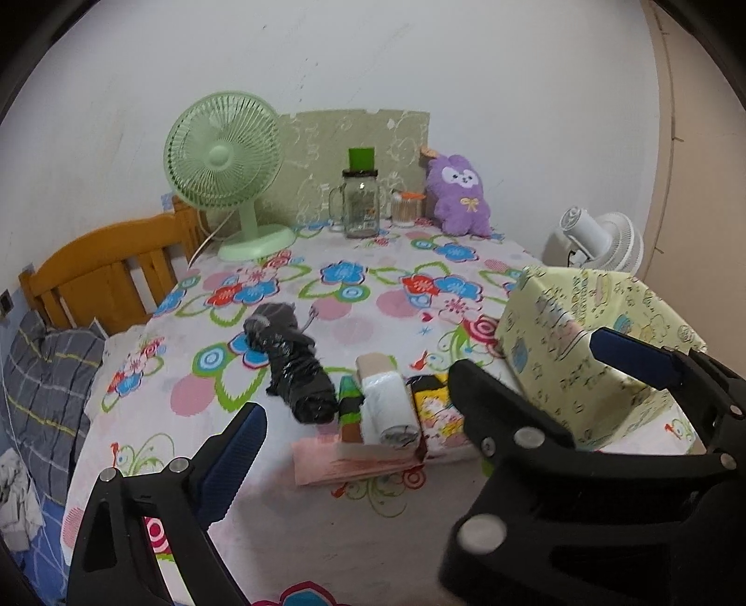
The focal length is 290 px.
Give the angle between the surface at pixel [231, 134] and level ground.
~84 deg
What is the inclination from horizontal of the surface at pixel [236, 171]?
~74 deg
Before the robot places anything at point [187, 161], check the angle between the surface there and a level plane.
~88 deg
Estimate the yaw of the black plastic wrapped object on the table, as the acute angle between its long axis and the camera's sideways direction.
~58 deg
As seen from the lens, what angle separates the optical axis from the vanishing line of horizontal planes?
~33 deg
